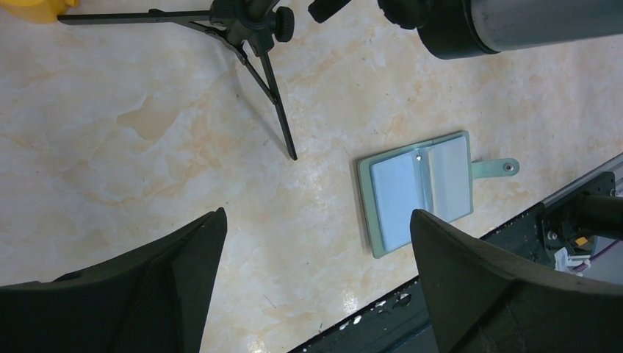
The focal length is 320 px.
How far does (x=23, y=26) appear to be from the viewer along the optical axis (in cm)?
19.9

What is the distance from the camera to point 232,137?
262 mm

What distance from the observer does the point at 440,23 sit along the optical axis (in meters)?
0.093

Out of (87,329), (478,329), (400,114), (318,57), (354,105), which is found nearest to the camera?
(87,329)

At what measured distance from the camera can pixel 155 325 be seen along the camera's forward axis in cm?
8.6

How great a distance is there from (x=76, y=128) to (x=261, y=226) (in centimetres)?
15.4

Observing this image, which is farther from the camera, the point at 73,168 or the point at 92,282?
the point at 73,168

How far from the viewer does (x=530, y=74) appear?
41.6cm

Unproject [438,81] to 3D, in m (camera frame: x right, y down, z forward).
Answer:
(0.134, -0.105, 0.349)

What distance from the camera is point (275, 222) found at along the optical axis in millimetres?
287

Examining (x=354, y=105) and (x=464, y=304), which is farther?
(x=354, y=105)

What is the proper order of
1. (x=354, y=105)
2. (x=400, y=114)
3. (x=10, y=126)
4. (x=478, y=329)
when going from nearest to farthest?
1. (x=478, y=329)
2. (x=10, y=126)
3. (x=354, y=105)
4. (x=400, y=114)

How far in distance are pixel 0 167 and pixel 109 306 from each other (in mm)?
211

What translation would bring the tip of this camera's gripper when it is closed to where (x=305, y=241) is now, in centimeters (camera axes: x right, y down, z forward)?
(-1.0, 4.2, 15.3)

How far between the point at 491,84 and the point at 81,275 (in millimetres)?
433

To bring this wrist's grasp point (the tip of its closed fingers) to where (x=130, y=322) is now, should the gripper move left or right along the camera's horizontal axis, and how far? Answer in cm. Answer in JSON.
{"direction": "left", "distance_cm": 4.4}

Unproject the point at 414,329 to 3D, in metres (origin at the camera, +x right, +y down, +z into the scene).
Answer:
(0.116, 0.182, 0.374)

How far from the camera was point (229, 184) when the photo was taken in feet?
0.871

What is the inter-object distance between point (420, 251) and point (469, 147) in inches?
11.18

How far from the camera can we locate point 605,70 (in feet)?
1.613

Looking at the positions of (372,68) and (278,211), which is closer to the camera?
(278,211)

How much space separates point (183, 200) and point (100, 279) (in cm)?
18.9

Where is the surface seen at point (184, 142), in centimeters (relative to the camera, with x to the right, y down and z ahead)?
(-10.3, -2.7, 24.7)

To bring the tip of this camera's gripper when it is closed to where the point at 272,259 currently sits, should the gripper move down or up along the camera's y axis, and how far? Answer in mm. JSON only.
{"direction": "down", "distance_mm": 57}

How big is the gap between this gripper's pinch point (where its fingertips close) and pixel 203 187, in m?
0.142

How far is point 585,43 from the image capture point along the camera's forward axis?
0.460 meters

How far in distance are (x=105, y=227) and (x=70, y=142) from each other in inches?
2.53
